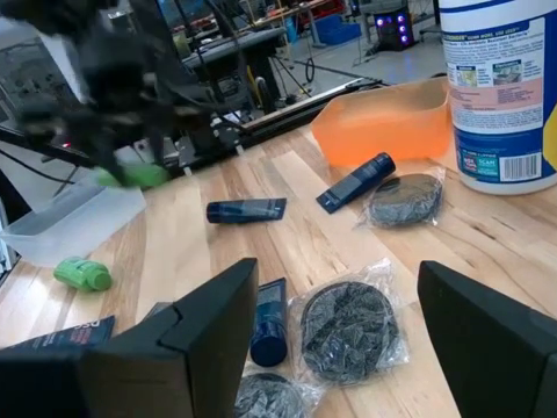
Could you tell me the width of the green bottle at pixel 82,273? Approximately 3.6 cm.
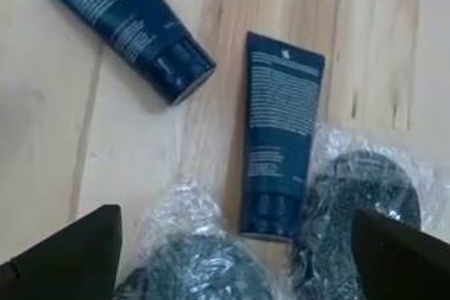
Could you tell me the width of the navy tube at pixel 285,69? Approximately 3.3 cm.
